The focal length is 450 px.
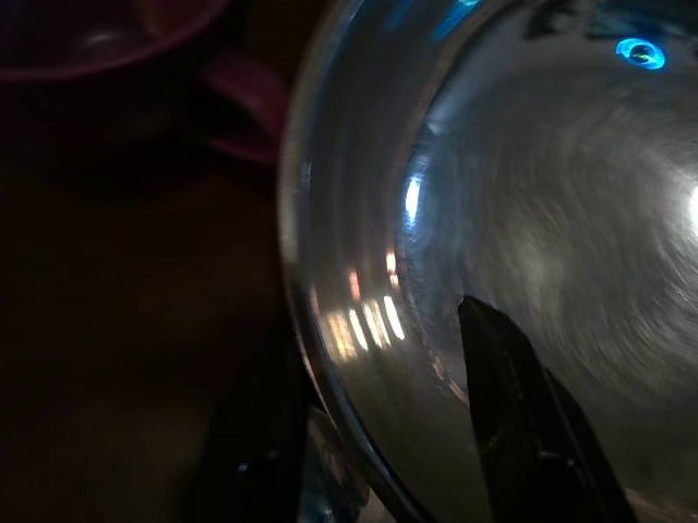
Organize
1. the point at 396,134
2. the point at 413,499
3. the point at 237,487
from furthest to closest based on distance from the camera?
1. the point at 396,134
2. the point at 413,499
3. the point at 237,487

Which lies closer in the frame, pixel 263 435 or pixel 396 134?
pixel 263 435

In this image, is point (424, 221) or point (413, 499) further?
point (424, 221)

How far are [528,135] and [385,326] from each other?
7.3cm

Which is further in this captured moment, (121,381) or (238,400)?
(121,381)

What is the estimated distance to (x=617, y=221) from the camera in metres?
0.129

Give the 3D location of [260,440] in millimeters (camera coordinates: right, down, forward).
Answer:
(-14, 28, 69)

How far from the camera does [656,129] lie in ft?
0.435

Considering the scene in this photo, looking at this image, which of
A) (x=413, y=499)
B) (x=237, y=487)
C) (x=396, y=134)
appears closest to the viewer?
(x=237, y=487)

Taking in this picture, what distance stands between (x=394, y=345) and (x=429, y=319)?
1.4 centimetres

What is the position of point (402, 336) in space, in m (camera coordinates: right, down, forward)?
(0.014, 0.020, 0.118)

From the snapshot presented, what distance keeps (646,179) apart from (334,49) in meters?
0.100

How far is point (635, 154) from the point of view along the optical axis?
13.2 centimetres

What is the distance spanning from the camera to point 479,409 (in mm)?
84

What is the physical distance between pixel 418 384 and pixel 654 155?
99 millimetres

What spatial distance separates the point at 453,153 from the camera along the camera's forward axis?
13.1 centimetres

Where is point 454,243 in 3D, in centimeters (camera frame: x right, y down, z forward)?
(2.9, -0.5, 12.8)

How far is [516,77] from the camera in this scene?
0.133 metres

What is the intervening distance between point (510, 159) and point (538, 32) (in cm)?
3.7

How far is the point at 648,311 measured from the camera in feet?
0.414

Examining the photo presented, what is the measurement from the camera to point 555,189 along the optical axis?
0.430 ft

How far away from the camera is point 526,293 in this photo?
12.6 centimetres

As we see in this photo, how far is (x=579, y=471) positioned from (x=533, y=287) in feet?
0.228
